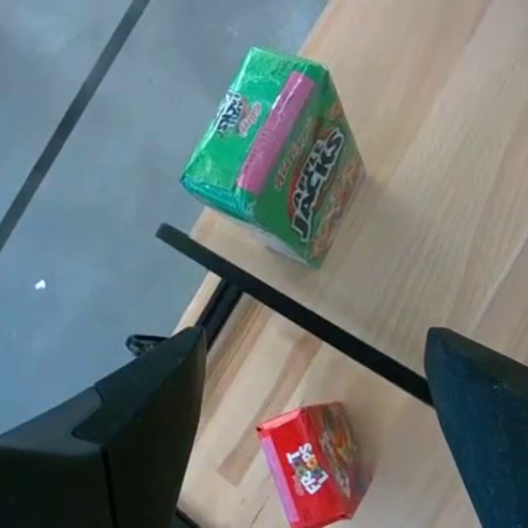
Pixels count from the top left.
> Please say distance from gripper finger tip until the red box at (310, 462).
Roughly 224mm.
